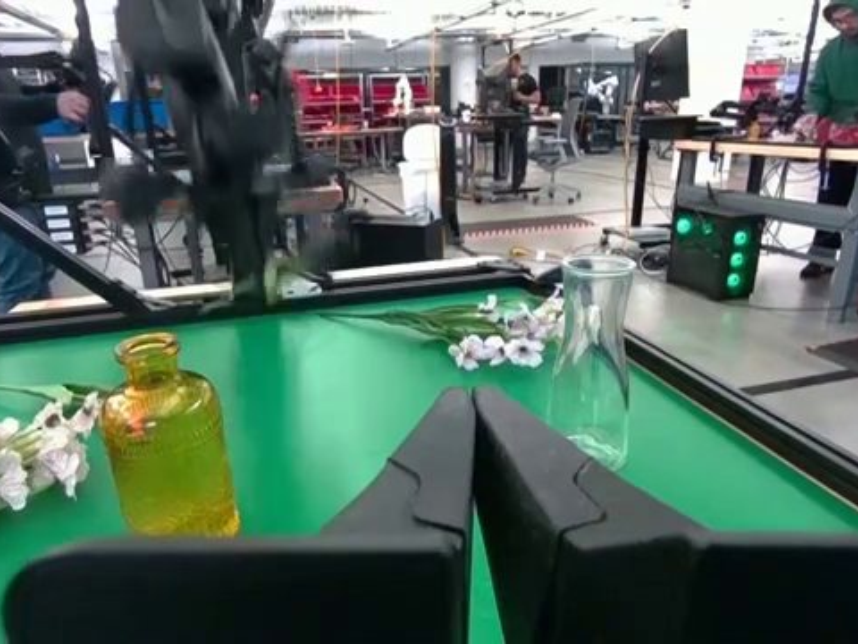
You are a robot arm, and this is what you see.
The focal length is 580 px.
Query: What offset, measured in the gripper's frame, separates the fingertips from the yellow vase, in cm? Number only. Positive means right and up and forward.
Result: -14, -12, +18
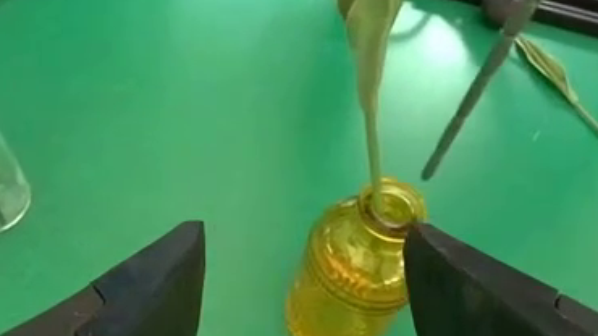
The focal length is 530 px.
Query: What offset, measured in the gripper's frame, separates the fingertips from the yellow vase, in cm? Number only. Use signs: + is right and up and forward.
Result: +4, -10, +12
